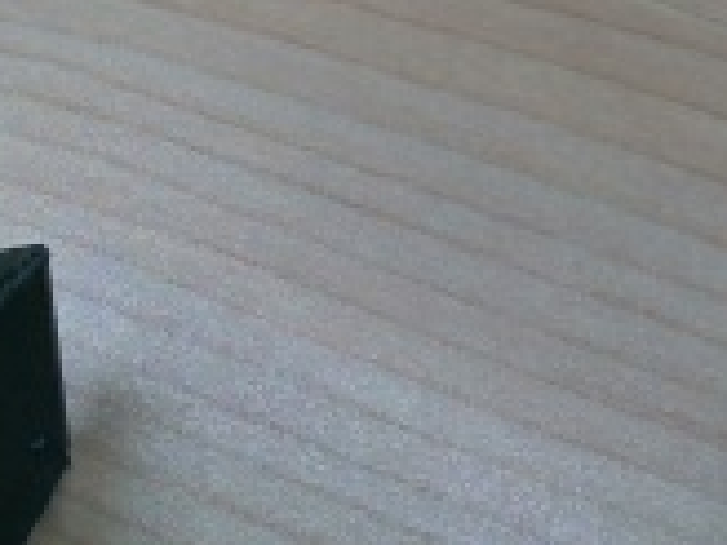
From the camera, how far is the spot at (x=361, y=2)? 12.6cm
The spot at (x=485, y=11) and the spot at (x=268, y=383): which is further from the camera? the spot at (x=485, y=11)
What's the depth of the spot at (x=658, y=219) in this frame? 11.1cm
